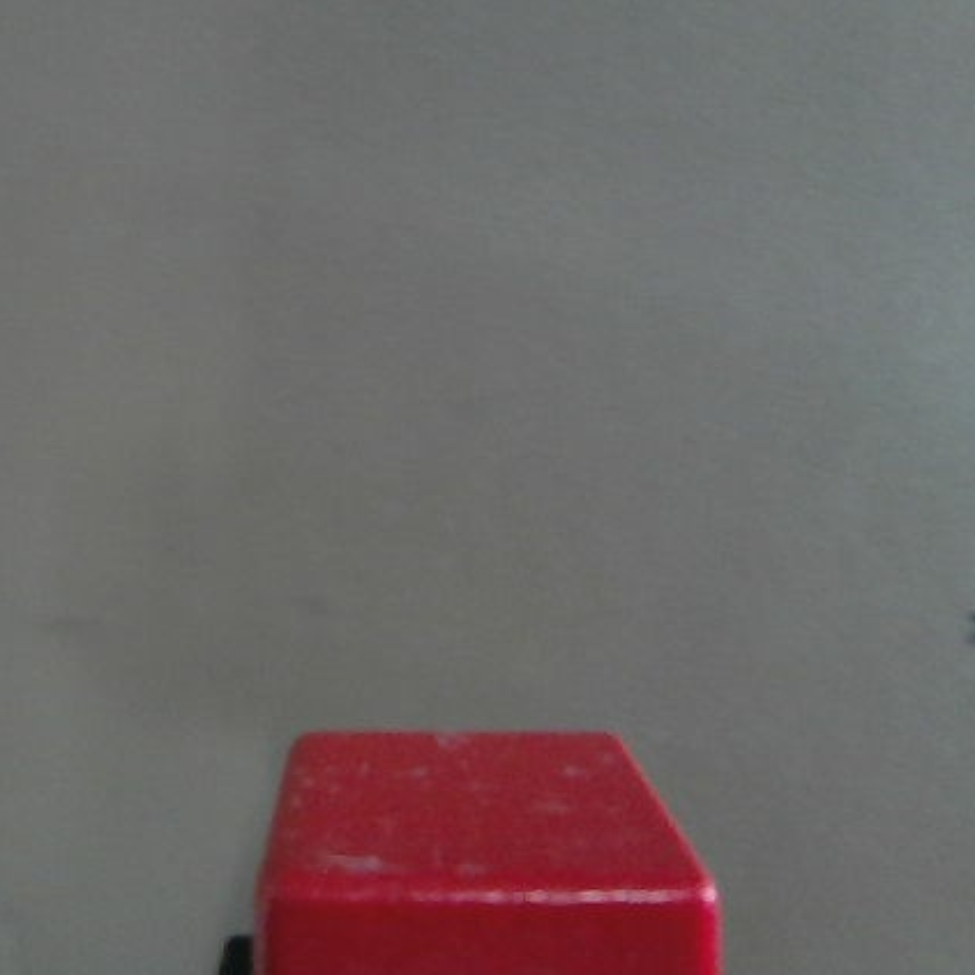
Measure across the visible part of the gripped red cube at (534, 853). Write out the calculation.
Actual span ≈ 4.3 cm
Endpoints: (268, 853), (692, 853)
Span in pixels = 692 − 268 = 424 px
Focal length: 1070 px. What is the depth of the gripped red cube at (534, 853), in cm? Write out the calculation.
Distance from the camera = focal length × actual span / span in pixels = 1070 × 4.3 / 424 = 10.9 cm
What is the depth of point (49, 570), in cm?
20.6
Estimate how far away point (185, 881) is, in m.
0.20
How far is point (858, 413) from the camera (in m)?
0.20
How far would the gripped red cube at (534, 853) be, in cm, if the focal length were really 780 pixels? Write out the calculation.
Distance from the camera = focal length × actual span / span in pixels = 780 × 4.3 / 424 = 7.9 cm
